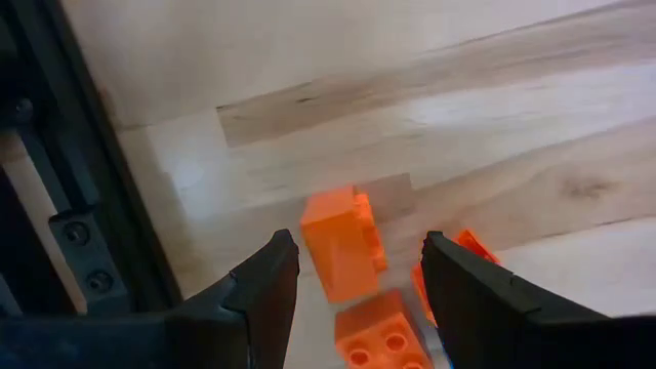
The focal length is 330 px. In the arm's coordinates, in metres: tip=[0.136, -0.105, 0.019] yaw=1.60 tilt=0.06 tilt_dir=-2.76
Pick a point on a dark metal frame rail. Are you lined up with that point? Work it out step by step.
Dark metal frame rail: pixel (62, 175)
Where the gripper would land: (361, 244)
Gap right in the image ≈ -0.108 m
Gap up in the image ≈ 0.020 m
Image right, in the arm's axes = (cos(yaw), sin(yaw)) = (cos(1.60), sin(1.60)) = (-0.029, 1.000)
Image up, in the arm's axes = (-sin(yaw), cos(yaw)) = (-1.000, -0.029)
Move = gap right * image right + gap up * image up = -0.108 * (-0.029, 1.000) + 0.020 * (-1.000, -0.029) = (-0.017, -0.109) m
New position = tip + move = (0.136, -0.105) + (-0.017, -0.109) = (0.119, -0.214) m
Distance to move = sqrt((-0.017)^2 + (-0.109)^2) = 0.110 m
Lined up (within 0.02 m)? 0.110 >= 0.02, so no
